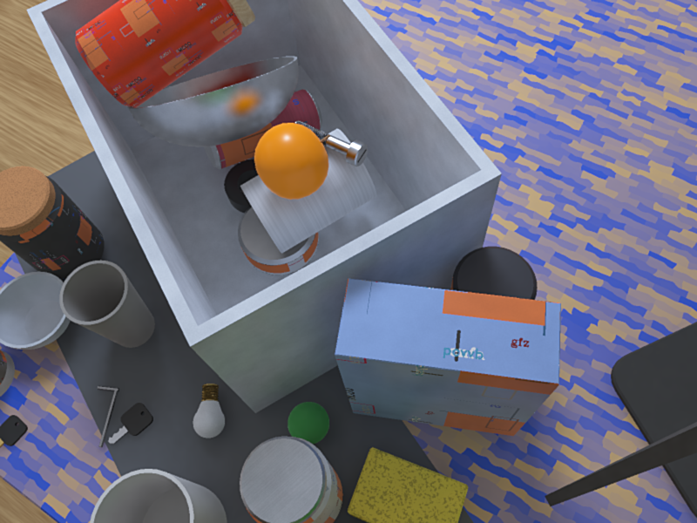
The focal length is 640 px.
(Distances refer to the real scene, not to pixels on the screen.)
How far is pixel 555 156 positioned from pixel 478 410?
0.34 meters

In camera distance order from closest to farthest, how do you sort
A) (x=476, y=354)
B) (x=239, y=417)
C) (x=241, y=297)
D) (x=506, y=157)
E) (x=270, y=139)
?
(x=476, y=354), (x=270, y=139), (x=239, y=417), (x=241, y=297), (x=506, y=157)

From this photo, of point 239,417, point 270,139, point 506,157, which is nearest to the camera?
point 270,139

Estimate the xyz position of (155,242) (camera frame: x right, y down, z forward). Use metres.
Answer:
(-0.144, -0.014, 0.479)

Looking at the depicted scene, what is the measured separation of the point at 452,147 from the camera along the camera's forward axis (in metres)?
0.51

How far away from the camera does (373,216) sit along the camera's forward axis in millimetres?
722

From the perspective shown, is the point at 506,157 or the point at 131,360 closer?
the point at 131,360

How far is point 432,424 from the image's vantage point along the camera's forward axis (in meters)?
0.62

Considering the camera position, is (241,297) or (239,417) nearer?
(239,417)

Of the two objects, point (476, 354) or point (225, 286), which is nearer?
point (476, 354)

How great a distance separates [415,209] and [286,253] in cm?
23.0

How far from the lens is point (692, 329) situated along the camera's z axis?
634mm

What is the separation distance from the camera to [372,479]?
573mm

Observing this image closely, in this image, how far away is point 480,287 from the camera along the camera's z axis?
0.56 m

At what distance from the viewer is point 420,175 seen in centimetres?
61.8

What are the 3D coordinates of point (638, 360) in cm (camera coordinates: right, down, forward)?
(28.3, 9.7, 62.5)

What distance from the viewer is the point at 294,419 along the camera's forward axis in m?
0.60

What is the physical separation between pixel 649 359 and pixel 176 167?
1.842ft

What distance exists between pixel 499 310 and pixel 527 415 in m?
0.12

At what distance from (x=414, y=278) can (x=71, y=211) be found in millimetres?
359

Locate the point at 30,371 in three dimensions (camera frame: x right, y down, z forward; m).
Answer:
(-0.337, 0.117, 0.678)

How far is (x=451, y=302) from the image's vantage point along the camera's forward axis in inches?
18.32
